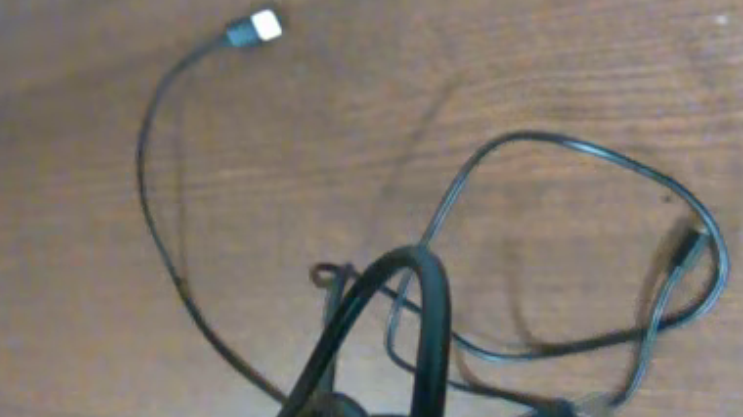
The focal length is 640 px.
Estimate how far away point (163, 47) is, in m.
0.39
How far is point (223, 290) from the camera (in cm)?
37.1
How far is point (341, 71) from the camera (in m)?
0.33
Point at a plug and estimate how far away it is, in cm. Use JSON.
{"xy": [257, 28], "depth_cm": 34.3}
